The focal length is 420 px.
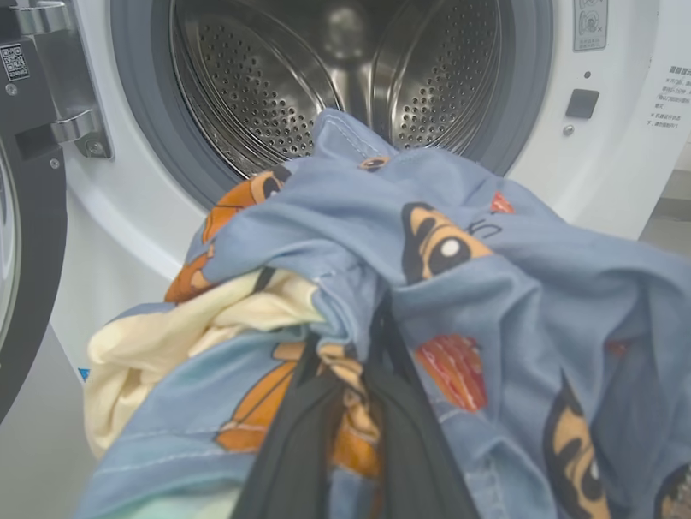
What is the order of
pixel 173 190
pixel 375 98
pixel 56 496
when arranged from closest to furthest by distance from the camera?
pixel 173 190 < pixel 56 496 < pixel 375 98

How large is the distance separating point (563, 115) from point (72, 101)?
1.225ft

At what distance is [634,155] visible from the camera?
32.8cm

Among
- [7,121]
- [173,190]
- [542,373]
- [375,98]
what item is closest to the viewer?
[542,373]

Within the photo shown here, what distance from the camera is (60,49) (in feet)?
0.94

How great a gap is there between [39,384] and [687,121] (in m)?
0.81

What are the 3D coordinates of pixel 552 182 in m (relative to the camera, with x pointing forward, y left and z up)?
(0.360, -0.182, 0.066)

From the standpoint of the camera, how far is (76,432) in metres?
0.55

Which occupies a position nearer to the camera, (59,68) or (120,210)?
(59,68)

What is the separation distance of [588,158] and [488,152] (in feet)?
0.28

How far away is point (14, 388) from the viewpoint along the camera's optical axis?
30.9cm

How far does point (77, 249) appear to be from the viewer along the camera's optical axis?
0.38 metres

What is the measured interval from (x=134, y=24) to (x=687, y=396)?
0.36 meters

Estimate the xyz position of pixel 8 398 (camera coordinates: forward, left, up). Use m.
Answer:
(0.306, 0.237, -0.098)

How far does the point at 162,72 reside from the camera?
321 mm

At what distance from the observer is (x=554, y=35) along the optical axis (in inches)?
11.65

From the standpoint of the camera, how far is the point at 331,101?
24.82 inches

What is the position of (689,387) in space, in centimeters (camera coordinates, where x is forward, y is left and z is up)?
(10.9, -9.2, -3.5)

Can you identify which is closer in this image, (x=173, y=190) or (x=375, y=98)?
(x=173, y=190)

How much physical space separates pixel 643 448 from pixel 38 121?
14.29 inches

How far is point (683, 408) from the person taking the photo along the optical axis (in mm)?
110

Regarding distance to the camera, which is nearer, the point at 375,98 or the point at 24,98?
the point at 24,98

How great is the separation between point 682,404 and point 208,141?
1.254ft
